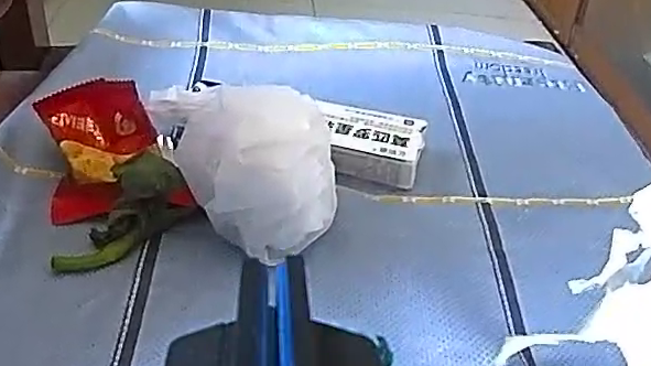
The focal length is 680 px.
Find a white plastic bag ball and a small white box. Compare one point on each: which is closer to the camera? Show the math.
White plastic bag ball: pixel (261, 172), depth ≈ 27.5 cm
Small white box: pixel (371, 144), depth ≈ 34.7 cm
Depths: 27.5 < 34.7
Answer: white plastic bag ball
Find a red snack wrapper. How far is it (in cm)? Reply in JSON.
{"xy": [90, 139], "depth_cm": 34.6}
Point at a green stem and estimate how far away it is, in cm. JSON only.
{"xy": [118, 232], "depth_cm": 30.2}
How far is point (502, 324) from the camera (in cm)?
26.9
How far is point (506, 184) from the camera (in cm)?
35.4
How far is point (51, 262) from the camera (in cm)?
28.9
